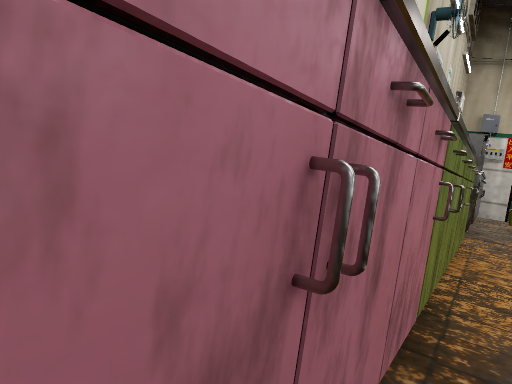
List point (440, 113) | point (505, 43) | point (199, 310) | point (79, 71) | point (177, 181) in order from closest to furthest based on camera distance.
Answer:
point (79, 71) → point (177, 181) → point (199, 310) → point (440, 113) → point (505, 43)

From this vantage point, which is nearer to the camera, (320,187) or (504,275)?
(320,187)

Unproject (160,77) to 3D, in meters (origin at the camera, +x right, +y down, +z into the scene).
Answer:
(-0.045, -0.055, 0.185)

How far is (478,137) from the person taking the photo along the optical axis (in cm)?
671.7

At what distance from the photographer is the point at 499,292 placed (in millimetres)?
2206

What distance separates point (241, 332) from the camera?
292mm

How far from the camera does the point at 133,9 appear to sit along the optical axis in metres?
0.167

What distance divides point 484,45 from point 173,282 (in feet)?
31.179

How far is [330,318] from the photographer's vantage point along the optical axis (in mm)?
476

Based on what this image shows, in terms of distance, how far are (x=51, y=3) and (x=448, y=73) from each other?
6.253 meters

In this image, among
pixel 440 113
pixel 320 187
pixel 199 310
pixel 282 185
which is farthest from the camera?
pixel 440 113

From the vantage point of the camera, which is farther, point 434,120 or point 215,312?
point 434,120

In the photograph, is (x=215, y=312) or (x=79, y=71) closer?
(x=79, y=71)

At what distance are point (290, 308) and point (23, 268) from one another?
0.263m

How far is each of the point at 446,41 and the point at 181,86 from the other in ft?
18.457

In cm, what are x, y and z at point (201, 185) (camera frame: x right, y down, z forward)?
(-3.1, -0.4, 22.4)

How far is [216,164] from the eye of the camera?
233 millimetres

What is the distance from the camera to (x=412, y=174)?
0.792 meters

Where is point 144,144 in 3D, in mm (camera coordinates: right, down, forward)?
(-53, -22, 183)

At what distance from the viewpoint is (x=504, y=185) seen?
303.88 inches

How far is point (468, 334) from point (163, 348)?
1.628 m

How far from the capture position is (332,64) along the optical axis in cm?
35.6

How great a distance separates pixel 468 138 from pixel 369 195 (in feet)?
5.176
